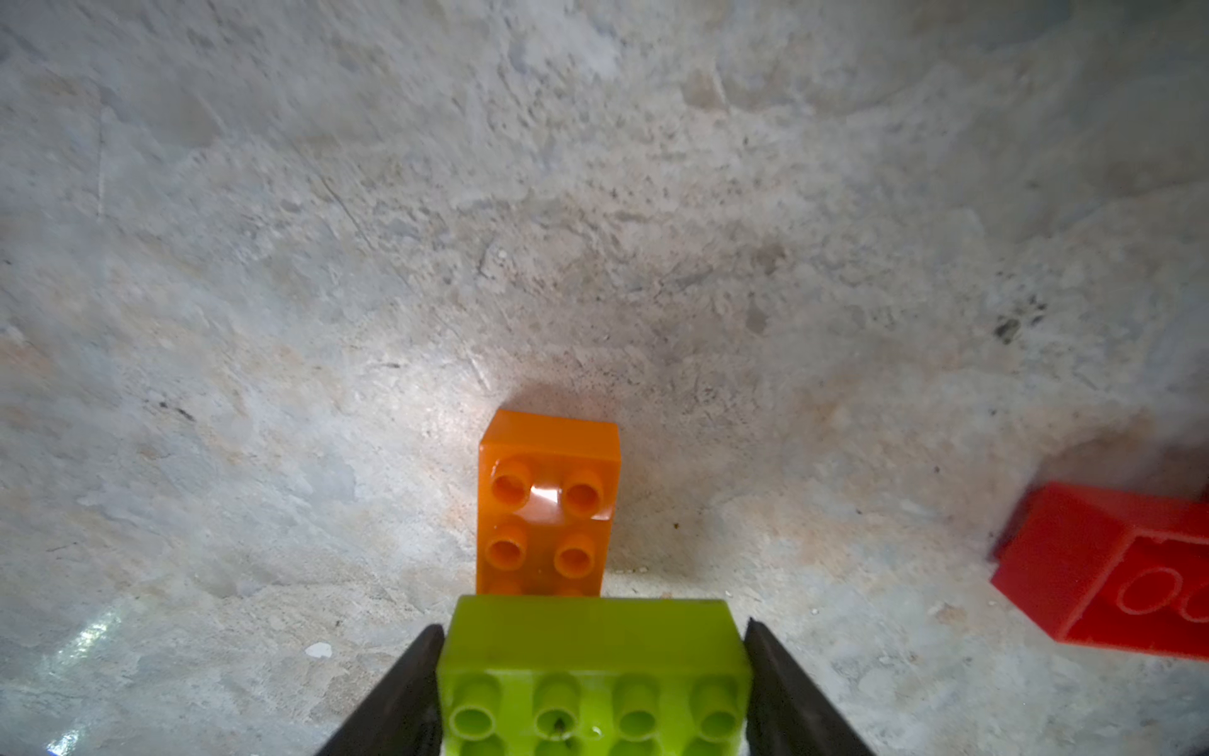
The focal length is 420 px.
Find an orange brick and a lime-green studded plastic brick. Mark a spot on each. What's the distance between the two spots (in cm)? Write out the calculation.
Orange brick: pixel (548, 460), depth ≈ 9.4 cm
Lime-green studded plastic brick: pixel (560, 675), depth ≈ 7.8 cm
Difference across the image ≈ 3.5 cm
Depth difference = 9.4 - 7.8 = 1.6 cm
Total distance = √(difference across the image² + depth difference²) = √(3.5² + 1.6²) = 3.8 cm
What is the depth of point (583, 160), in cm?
9.6
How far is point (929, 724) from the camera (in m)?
0.150
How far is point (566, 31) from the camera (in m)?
0.088
